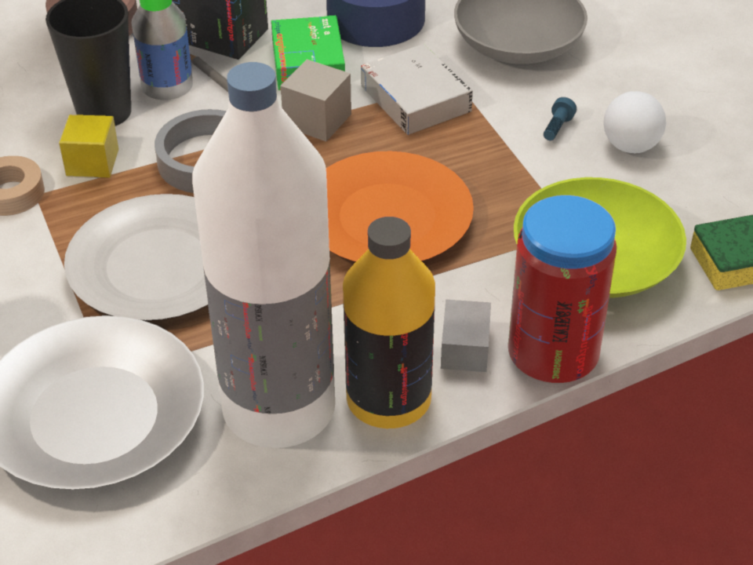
From the image, estimate how long the jar really is. Use a full sentence.
Answer:
Taking its longest dimension, the jar measures about 149 mm.
How about the ball, does it exceed 25 mm across? (yes/no)
Answer:
yes
Quick one: depth of the block at x=465, y=335? Use a full sentence.
Answer:
The depth at the block at x=465, y=335 is 1081 mm.
